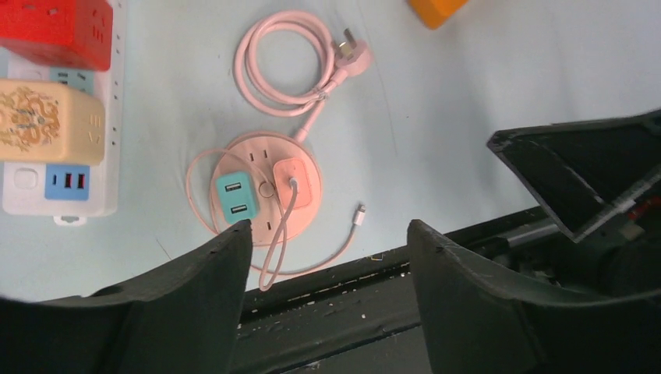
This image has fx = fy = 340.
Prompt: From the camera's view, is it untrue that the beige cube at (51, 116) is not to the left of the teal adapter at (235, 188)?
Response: yes

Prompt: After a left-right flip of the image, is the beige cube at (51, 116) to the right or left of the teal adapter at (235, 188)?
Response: right

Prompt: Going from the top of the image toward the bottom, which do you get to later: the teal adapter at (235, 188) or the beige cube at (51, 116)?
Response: the teal adapter

